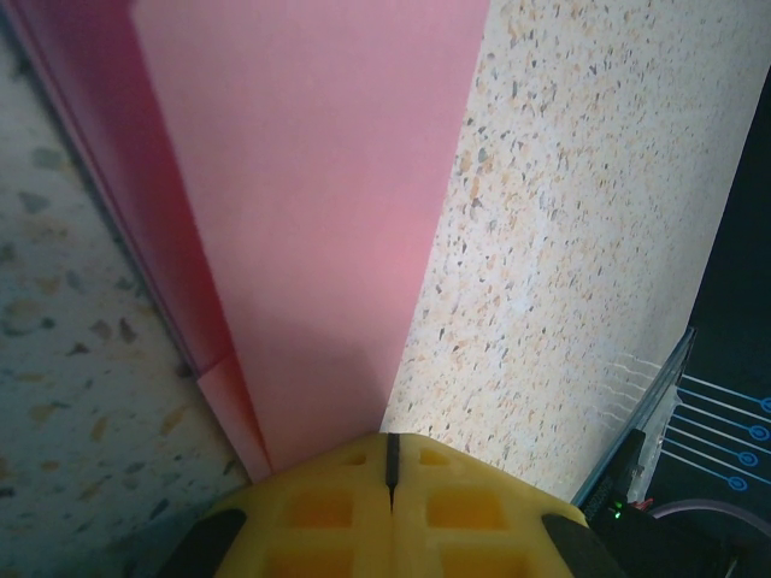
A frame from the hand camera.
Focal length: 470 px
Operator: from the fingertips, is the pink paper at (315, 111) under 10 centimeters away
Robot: yes
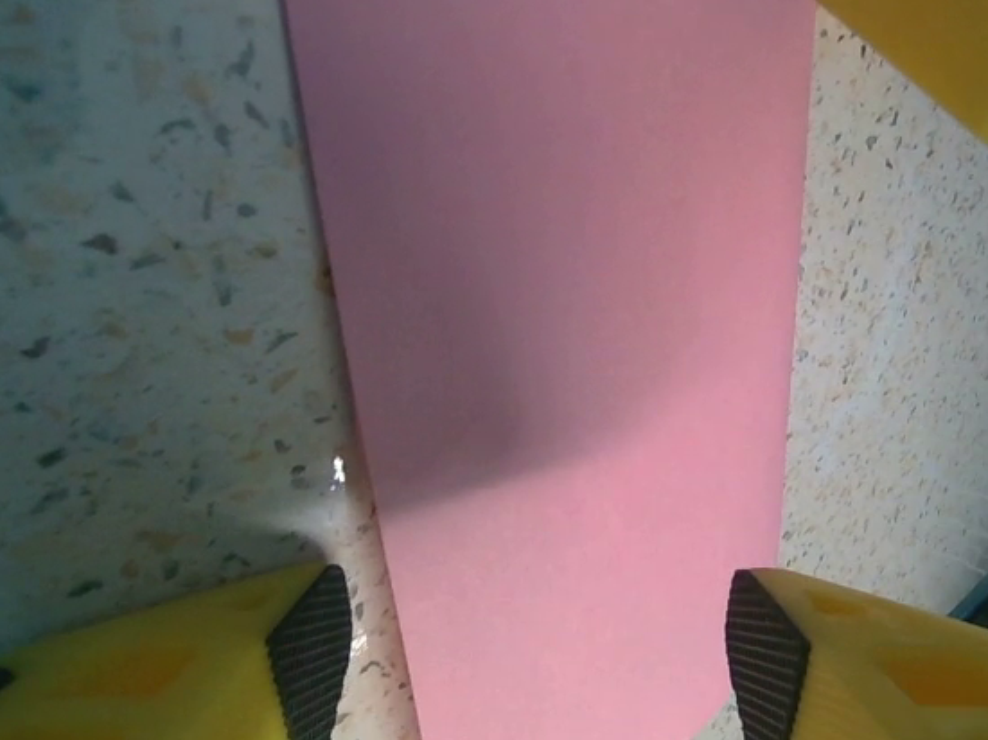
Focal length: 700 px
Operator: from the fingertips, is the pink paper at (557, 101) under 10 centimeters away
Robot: yes
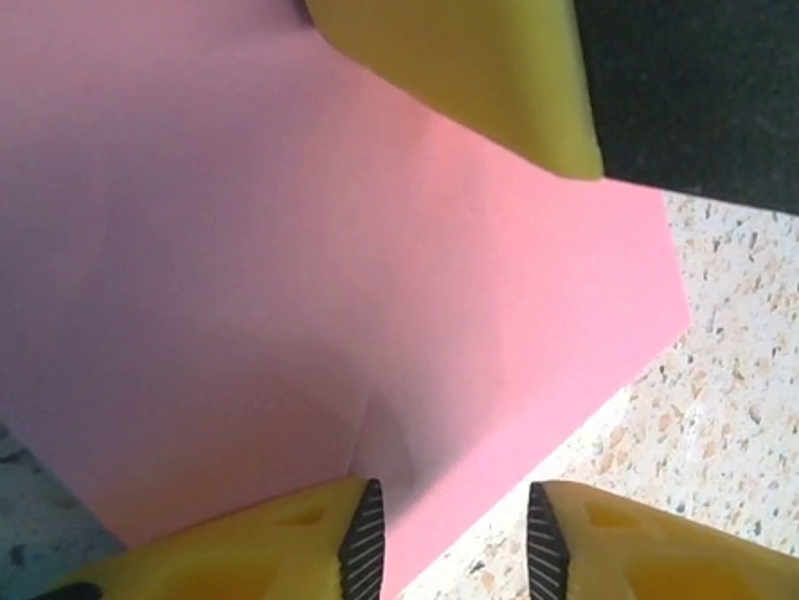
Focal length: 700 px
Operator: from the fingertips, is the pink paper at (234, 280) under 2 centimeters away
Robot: no
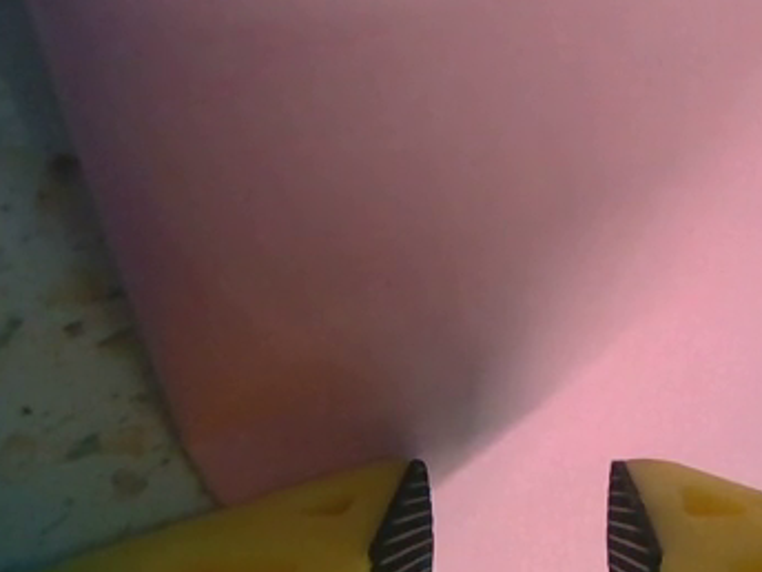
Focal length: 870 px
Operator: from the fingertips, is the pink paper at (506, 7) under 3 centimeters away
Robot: no
